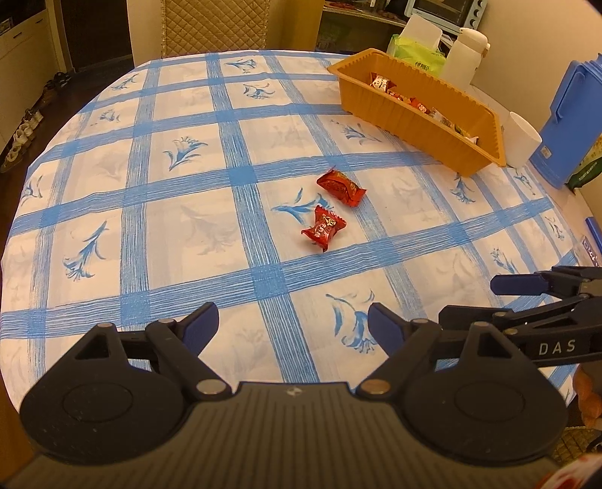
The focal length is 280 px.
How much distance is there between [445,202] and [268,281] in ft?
0.775

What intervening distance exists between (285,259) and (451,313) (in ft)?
0.455

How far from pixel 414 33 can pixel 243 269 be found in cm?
62.3

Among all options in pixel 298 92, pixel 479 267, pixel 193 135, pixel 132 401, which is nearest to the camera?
pixel 132 401

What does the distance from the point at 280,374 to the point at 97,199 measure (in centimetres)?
24.9

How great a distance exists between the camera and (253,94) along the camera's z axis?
0.377m

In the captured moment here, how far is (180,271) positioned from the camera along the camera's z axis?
217 mm

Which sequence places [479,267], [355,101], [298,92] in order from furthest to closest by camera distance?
1. [298,92]
2. [355,101]
3. [479,267]

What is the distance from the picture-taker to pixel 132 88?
367mm

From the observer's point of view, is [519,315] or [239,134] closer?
[519,315]

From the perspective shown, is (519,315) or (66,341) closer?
(519,315)

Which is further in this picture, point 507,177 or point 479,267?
point 507,177

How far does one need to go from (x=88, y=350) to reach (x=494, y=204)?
1.471ft

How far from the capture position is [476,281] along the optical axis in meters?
0.251

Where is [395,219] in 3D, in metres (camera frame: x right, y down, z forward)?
(0.106, -0.019, 0.280)

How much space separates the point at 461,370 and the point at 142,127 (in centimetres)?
39.5

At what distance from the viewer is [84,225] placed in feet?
0.736

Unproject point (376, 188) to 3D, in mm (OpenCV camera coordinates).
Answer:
(92, -55, 300)

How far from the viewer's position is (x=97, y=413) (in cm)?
4.1

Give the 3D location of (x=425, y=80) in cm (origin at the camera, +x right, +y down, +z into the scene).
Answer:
(24.2, -28.9, 41.4)

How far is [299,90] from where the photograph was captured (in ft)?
1.318

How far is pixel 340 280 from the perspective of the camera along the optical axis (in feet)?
0.763

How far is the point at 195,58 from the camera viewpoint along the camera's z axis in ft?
1.465
